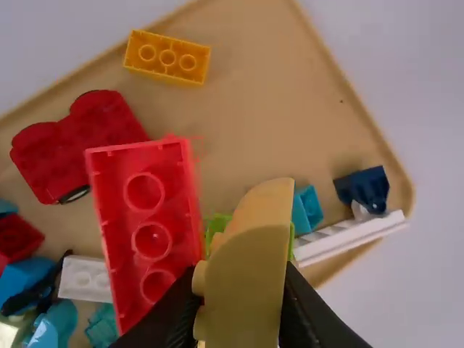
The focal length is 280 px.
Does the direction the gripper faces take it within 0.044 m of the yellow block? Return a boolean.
false
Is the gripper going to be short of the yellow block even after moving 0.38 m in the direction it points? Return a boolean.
false
